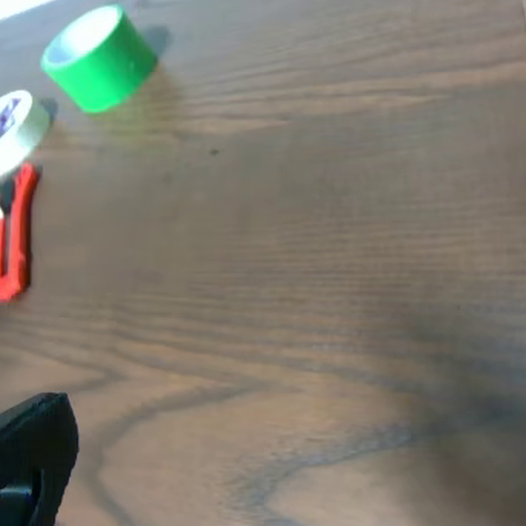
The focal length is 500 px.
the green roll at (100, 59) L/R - left
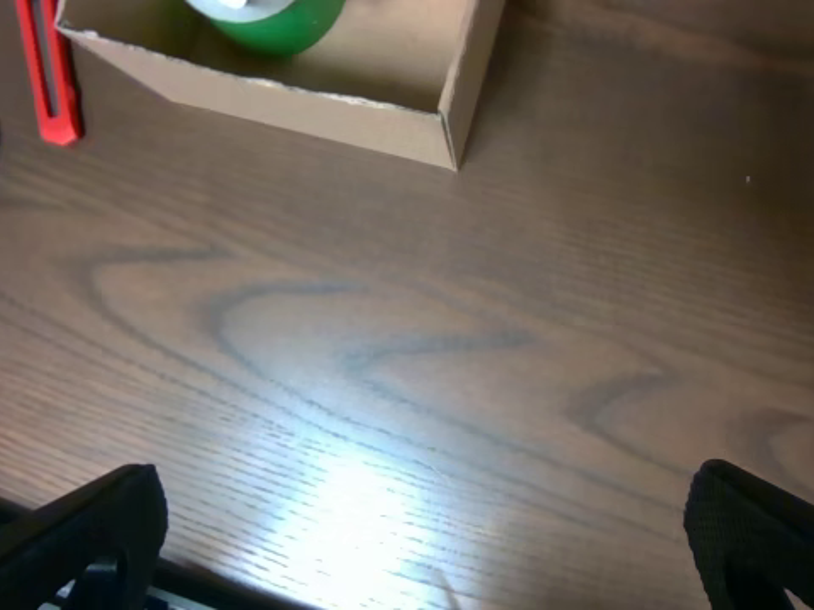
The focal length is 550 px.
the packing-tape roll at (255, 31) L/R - left
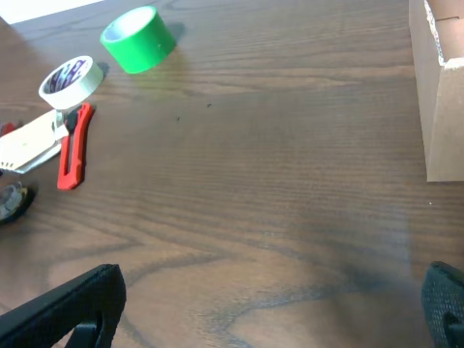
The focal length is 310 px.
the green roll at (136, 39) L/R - left
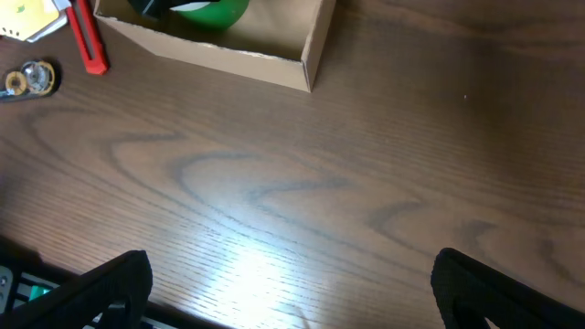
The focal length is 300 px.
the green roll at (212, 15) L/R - left
